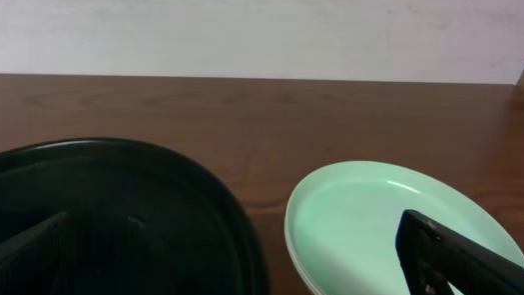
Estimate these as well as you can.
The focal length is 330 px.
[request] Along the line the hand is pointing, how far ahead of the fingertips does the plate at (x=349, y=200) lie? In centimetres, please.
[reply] Close to 19.2 cm.
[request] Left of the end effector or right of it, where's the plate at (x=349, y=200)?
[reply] Right!
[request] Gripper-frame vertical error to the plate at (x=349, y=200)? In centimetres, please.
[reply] Move 13.7 cm down.
